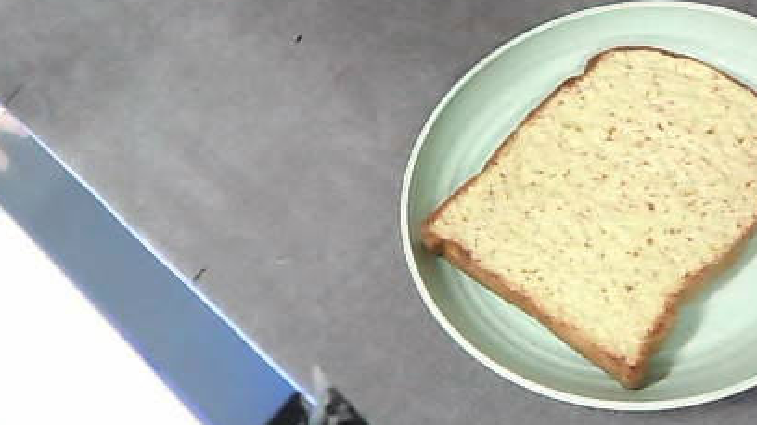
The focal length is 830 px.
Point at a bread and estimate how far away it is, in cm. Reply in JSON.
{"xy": [629, 188], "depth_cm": 36.6}
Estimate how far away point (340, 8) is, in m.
0.498
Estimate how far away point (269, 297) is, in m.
0.432
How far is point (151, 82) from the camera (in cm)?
53.0
